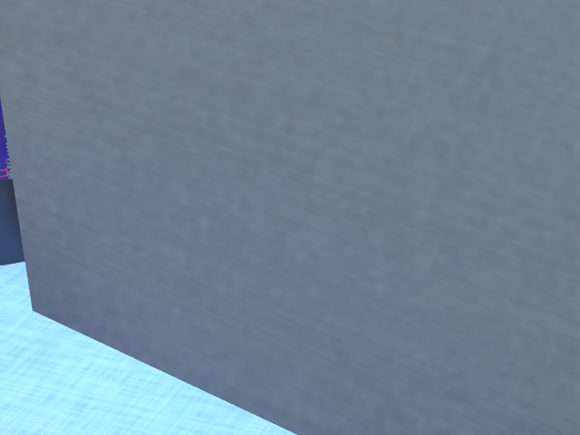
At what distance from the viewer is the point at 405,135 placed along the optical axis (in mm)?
409

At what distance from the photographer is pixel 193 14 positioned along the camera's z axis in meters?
0.448

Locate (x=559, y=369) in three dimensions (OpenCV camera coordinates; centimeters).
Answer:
(7.7, 4.3, 40.4)

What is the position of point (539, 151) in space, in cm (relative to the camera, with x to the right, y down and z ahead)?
(6.7, -1.8, 38.0)

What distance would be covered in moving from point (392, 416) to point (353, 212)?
0.234ft

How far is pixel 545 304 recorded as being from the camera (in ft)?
1.308

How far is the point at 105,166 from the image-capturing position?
20.05 inches

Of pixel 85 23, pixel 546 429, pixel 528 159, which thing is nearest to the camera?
pixel 528 159

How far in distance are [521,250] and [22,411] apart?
0.210 meters

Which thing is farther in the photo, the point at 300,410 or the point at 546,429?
the point at 300,410

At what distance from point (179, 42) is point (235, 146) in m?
0.038

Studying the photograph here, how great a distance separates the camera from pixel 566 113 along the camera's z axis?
0.369 meters

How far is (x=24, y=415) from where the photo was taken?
1.684ft

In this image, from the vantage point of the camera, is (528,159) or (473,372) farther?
(473,372)

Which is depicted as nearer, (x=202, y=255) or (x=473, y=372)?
(x=473, y=372)

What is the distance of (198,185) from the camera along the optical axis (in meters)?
0.479

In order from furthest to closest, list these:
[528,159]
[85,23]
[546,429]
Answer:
[85,23] → [546,429] → [528,159]

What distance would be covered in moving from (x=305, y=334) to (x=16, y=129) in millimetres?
146

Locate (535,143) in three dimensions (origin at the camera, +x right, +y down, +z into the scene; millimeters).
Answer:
(65, -20, 380)

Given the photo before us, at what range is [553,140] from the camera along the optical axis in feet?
1.232

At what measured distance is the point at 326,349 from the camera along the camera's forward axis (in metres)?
0.468

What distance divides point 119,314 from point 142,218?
51mm

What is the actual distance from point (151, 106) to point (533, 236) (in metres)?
0.150
